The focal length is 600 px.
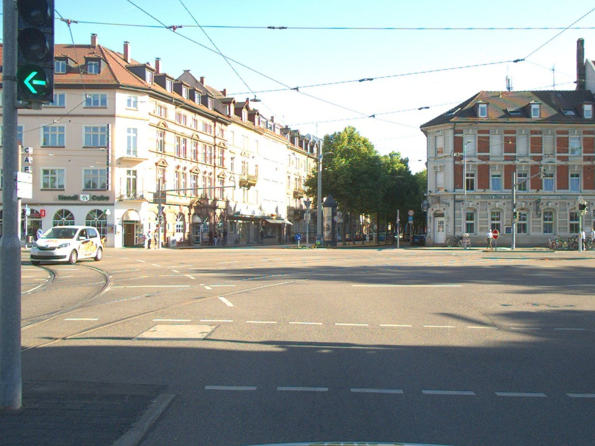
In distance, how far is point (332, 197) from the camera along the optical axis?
210ft

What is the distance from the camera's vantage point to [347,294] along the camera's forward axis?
13135 mm

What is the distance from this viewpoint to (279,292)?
1353cm

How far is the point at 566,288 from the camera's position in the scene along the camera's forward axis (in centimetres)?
1494

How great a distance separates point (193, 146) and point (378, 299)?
58.1 metres

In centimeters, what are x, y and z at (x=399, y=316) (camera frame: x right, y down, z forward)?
(176, 153, 1026)

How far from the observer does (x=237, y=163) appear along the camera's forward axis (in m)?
78.7

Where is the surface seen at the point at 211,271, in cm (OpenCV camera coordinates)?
(-282, 151, 1993)

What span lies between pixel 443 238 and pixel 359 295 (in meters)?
45.6

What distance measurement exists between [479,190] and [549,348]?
165 feet

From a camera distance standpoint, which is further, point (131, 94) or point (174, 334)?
point (131, 94)

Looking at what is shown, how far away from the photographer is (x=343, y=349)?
7477mm

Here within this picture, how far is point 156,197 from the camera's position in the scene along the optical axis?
57.8 meters

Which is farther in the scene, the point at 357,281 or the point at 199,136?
the point at 199,136

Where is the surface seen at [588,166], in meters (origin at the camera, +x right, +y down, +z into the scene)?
(27.52, -5.11, 55.64)

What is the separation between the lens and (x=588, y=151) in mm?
55678

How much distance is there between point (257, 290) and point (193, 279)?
132 inches

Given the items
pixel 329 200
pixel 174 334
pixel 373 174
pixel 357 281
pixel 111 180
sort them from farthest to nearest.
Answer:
pixel 373 174 → pixel 329 200 → pixel 111 180 → pixel 357 281 → pixel 174 334

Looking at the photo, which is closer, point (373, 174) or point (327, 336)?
point (327, 336)

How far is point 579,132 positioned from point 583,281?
145 ft

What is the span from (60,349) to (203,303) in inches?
174

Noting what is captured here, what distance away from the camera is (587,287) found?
15198 millimetres

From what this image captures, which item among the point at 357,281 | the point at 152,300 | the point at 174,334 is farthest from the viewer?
the point at 357,281
